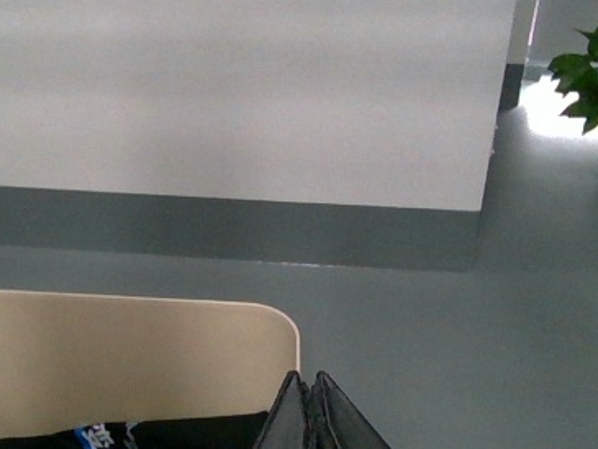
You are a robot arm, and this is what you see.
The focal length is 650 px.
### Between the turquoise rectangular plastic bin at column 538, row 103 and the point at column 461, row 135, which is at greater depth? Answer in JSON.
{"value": null}

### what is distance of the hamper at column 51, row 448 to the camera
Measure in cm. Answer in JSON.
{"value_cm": 65.0}

